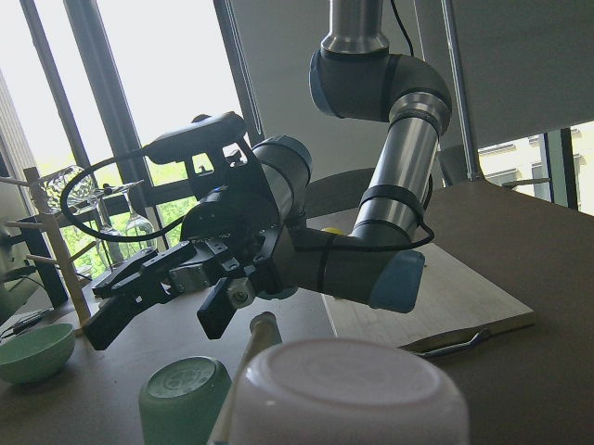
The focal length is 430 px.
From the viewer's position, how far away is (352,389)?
0.352ft

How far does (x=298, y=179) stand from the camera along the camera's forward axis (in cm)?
50.2

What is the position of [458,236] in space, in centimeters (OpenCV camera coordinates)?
(32.9, 2.4, 88.4)

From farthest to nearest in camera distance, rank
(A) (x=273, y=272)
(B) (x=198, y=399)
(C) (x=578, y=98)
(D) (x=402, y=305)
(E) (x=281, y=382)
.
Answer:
(C) (x=578, y=98) → (D) (x=402, y=305) → (A) (x=273, y=272) → (B) (x=198, y=399) → (E) (x=281, y=382)

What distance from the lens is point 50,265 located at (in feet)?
3.61

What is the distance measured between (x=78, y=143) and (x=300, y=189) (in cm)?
109.0

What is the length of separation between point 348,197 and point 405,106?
1266 mm

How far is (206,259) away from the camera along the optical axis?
0.34m

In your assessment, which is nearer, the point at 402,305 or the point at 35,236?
the point at 402,305

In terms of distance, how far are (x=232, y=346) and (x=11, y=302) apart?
693 mm

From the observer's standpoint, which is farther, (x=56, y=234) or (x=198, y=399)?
(x=56, y=234)

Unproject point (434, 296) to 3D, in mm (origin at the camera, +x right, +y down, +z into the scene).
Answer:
(199, 103, 626)

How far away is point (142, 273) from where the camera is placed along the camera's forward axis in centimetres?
33.8

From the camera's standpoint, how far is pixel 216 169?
1.374 ft

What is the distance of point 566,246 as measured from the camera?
28.33 inches

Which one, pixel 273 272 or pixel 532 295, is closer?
pixel 273 272

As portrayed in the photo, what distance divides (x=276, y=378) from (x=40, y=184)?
883 mm

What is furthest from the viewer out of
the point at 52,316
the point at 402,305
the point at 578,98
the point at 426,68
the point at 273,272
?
the point at 578,98

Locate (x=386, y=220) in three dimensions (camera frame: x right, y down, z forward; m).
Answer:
(0.099, -0.005, 0.478)

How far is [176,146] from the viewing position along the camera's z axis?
0.41 m

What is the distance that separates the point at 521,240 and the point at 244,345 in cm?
53.0

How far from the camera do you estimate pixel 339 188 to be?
1.90 m

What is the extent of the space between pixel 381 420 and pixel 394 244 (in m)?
0.37
